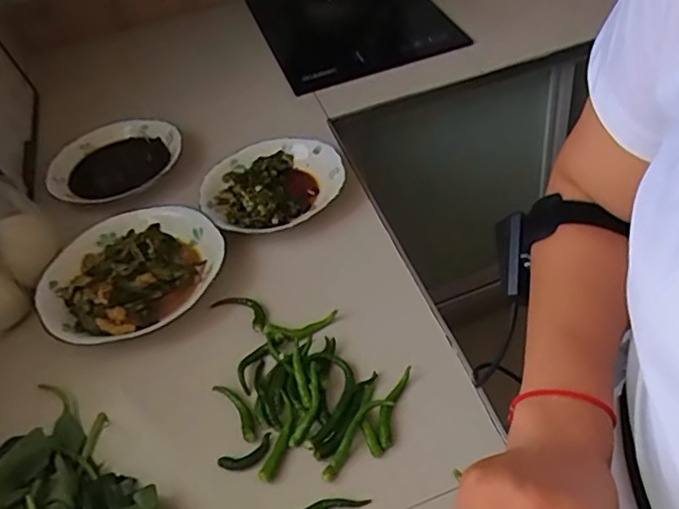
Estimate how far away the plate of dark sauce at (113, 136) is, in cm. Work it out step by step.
Opposite edges: (46, 186), (181, 135)
True size ~ 21.2 cm
Apparent size = sqrt((181 - 46)**2 + (186 - 135)**2) = 144 px
Focal length ~ 590 px
Distance = focal length * true size / apparent size = 590 * 21.2 / 144 = 86.9 cm
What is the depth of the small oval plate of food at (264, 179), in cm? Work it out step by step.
Opposite edges: (201, 209), (342, 161)
True size ~ 20.2 cm
Apparent size = sqrt((342 - 201)**2 + (209 - 161)**2) = 149 px
Distance = focal length * true size / apparent size = 590 * 20.2 / 149 = 80.0 cm
